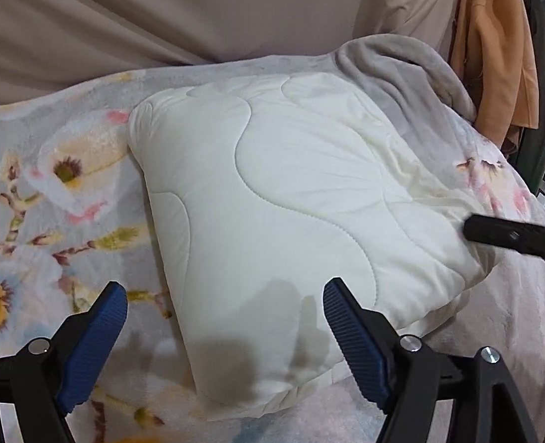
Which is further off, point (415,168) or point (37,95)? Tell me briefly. point (37,95)
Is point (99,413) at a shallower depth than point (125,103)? Yes
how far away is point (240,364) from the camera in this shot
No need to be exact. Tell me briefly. About 138 mm.
